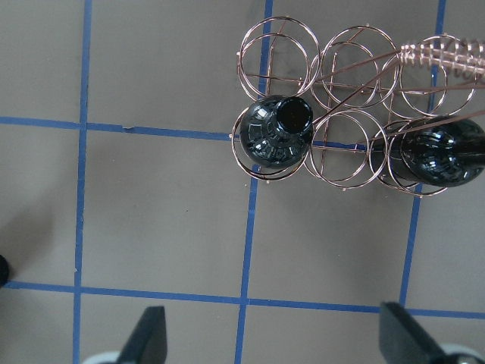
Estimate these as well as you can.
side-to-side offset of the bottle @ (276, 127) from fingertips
right by 0.010 m
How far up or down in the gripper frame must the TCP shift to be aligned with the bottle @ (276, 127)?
up by 0.089 m
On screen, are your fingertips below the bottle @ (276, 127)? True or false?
true
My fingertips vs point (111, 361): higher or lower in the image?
higher
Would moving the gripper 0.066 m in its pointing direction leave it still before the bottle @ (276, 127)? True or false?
true
